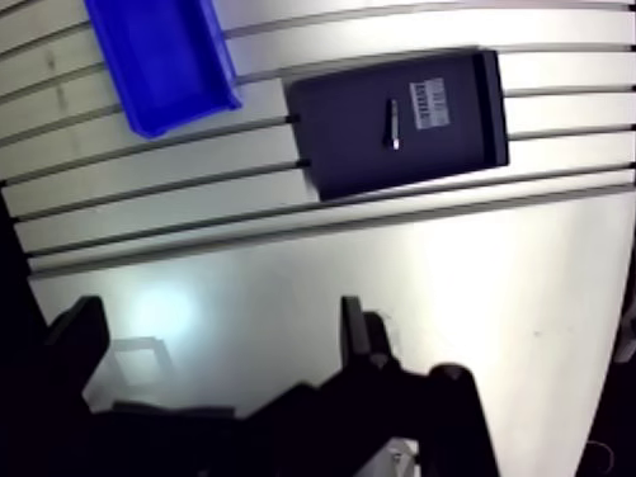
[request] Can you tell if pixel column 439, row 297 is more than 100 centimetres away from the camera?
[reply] No.
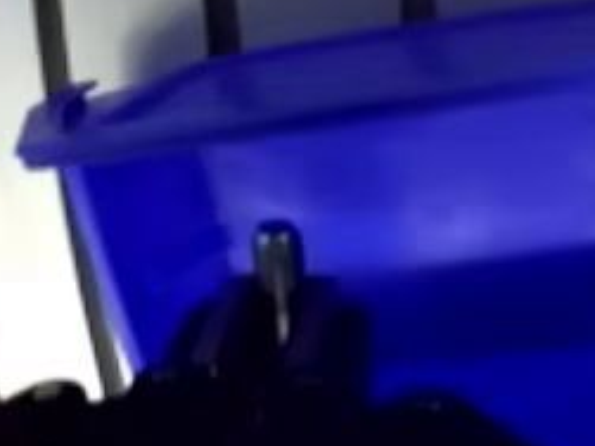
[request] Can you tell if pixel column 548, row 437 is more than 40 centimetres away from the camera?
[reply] No.
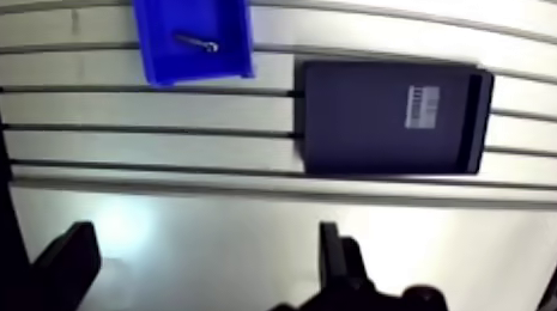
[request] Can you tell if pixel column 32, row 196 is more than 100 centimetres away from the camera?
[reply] No.
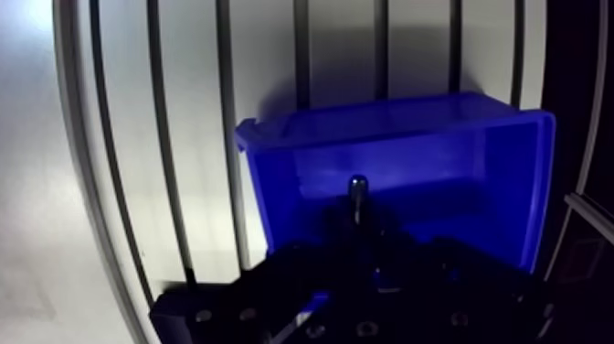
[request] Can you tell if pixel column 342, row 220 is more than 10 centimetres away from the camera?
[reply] Yes.
